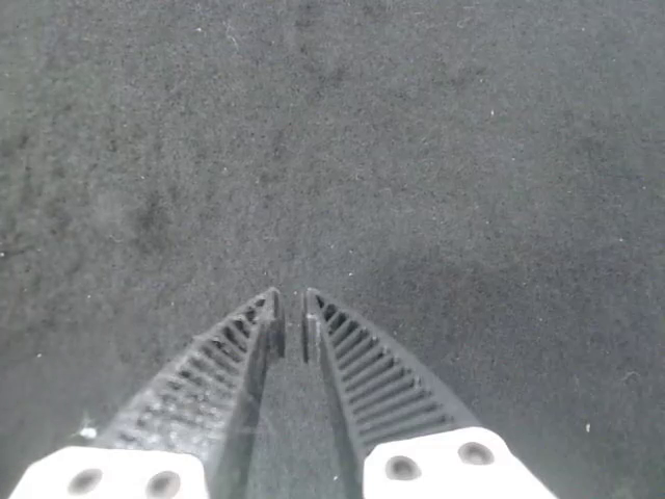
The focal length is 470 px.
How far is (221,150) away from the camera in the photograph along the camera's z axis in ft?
0.60

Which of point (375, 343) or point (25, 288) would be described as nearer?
point (375, 343)

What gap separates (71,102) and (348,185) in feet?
0.39

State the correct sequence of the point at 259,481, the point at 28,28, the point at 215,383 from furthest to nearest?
the point at 28,28
the point at 259,481
the point at 215,383

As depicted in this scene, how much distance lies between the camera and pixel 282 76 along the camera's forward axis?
190 millimetres

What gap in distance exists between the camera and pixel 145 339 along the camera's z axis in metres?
0.17

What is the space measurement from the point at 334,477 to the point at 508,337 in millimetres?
75

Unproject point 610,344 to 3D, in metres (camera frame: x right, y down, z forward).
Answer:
(0.096, 0.034, 0.161)

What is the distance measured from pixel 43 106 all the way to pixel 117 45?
3.9 cm

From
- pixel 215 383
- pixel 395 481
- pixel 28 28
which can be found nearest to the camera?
pixel 395 481

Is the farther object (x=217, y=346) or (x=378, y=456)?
(x=217, y=346)

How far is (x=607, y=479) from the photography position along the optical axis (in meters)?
0.15

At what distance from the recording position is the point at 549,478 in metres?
0.15

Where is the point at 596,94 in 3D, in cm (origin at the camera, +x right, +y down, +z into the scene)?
(10.4, -5.7, 18.3)

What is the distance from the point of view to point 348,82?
0.617ft

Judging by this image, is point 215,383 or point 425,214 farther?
point 425,214

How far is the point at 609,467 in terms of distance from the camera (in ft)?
0.50

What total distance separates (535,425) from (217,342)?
4.37 inches

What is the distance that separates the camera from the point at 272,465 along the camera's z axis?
0.16m

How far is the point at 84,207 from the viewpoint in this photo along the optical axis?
0.18 m

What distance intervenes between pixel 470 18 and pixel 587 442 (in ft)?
0.54

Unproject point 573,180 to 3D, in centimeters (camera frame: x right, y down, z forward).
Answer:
(9.1, -2.3, 17.5)

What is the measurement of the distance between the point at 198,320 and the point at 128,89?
9.9cm
